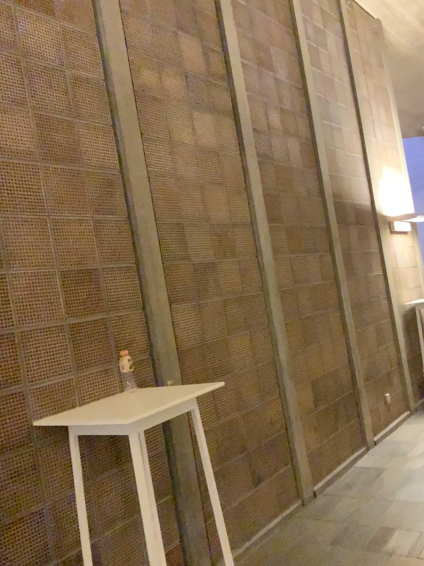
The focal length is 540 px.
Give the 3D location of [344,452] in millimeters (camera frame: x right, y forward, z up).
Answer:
(1126, 4578, -1435)

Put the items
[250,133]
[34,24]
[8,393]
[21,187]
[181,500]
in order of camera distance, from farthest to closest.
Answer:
[250,133] > [181,500] > [34,24] > [21,187] > [8,393]

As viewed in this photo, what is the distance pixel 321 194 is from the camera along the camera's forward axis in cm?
499

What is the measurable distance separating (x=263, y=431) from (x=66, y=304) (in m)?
1.76

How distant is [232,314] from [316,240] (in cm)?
149

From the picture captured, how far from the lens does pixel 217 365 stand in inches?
134

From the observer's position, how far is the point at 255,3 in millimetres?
4491

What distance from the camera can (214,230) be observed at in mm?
3605

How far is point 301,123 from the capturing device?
16.0ft

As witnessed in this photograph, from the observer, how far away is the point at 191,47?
3698 mm

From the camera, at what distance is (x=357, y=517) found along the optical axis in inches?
138

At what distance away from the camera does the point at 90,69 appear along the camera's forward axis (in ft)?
9.60

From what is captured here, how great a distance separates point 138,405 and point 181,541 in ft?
3.37

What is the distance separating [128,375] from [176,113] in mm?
1728

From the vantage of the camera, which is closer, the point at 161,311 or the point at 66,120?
the point at 66,120

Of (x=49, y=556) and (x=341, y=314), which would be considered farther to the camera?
(x=341, y=314)

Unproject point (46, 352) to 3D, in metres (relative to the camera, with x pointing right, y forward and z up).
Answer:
(-0.74, 2.45, -0.31)

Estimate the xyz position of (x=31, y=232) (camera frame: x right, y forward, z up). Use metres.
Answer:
(-0.82, 2.48, 0.23)

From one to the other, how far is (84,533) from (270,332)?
6.54ft

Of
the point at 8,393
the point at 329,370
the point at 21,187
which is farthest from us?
the point at 329,370

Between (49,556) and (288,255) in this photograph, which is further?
(288,255)

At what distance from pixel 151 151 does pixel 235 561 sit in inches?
97.0

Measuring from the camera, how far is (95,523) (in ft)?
8.33
